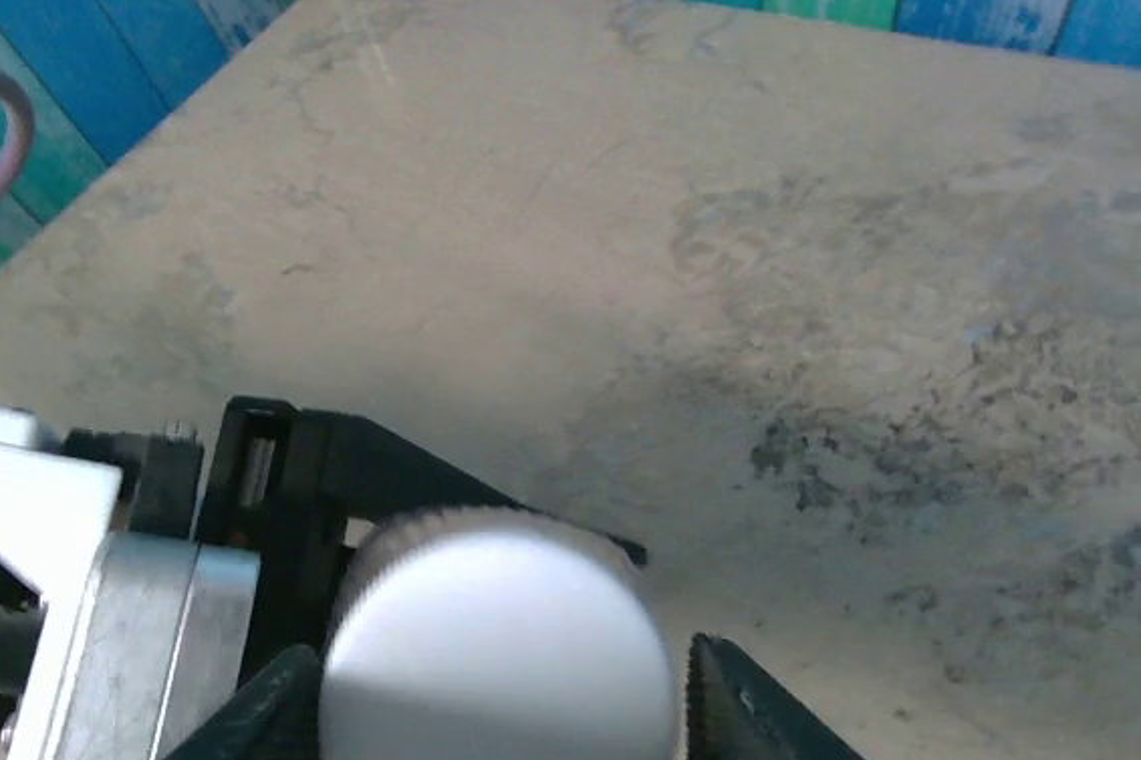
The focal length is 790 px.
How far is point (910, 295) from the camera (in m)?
0.402
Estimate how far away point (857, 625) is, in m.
0.325
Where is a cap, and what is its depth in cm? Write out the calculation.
Position in the image: (496, 724)
Edge pixels: (319, 704), (678, 704)
Size in pixels = 678 - 319 = 359 px
True size ≈ 3.9 cm
Distance = focal length * true size / size in pixels = 790 * 3.9 / 359 = 8.6 cm
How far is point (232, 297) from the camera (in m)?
0.536
